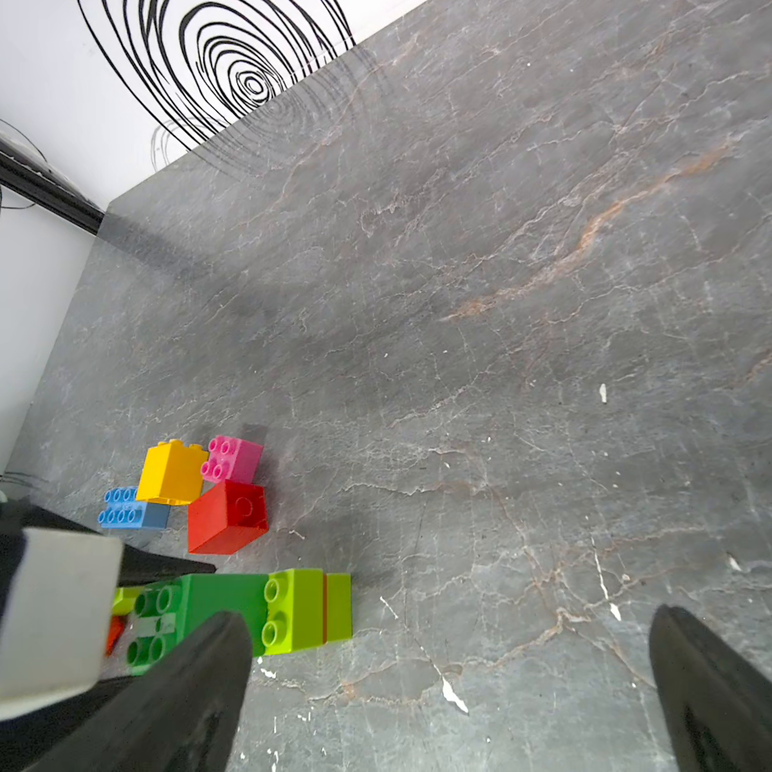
- tcp to the blue brick seen at 128,513 along the approach axis, how far
- 8.0 inches
- How far is the small pink brick seen at 236,454 from me, looking through this camera?
- 12.1 inches
- What's the forward offset of the yellow brick seen at 172,480 from the fingertips along the tool axis?
- 7.8 inches
- what's the side-to-side gap from the fingers to the small pink brick seen at 236,454
- 6.0 inches left
- Operator question: is the yellow brick seen at 172,480 on the right of the gripper?
- no
